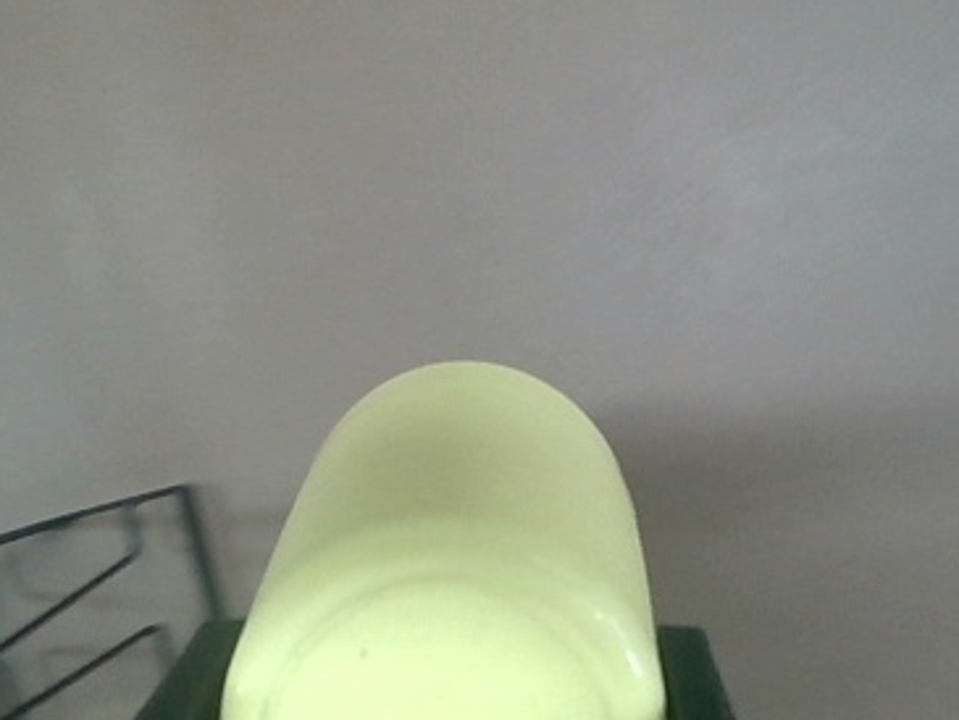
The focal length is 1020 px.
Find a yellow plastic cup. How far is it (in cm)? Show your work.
Location: (447, 695)
Opposite edges: (240, 646), (652, 646)
Apparent size = 652 - 240 = 412 px
True size ~ 5.3 cm
Distance = focal length * true size / apparent size = 1020 * 5.3 / 412 = 13.1 cm
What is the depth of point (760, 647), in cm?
37.8
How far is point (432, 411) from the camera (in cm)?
17.7
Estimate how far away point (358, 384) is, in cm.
40.7
